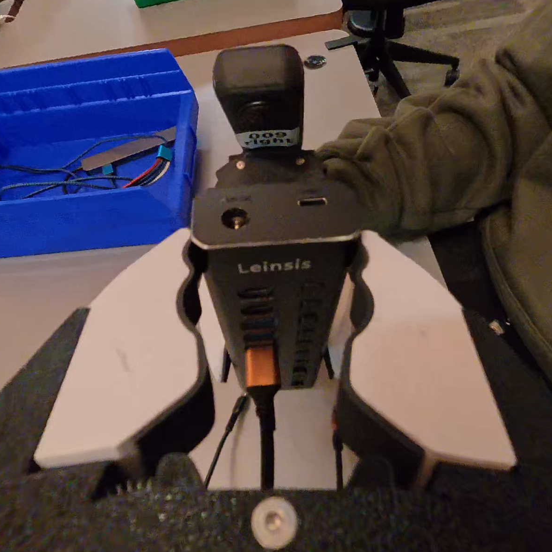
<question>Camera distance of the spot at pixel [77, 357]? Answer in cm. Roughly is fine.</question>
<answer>8 cm</answer>
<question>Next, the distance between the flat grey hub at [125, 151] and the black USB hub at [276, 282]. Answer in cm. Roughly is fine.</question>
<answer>44 cm</answer>
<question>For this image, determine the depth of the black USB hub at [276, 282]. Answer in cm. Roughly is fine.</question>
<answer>13 cm</answer>
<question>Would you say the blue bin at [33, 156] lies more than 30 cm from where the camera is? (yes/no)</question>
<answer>Yes</answer>
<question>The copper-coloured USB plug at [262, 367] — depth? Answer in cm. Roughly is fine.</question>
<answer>17 cm</answer>
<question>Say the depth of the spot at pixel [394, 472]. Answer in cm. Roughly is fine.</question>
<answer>7 cm</answer>
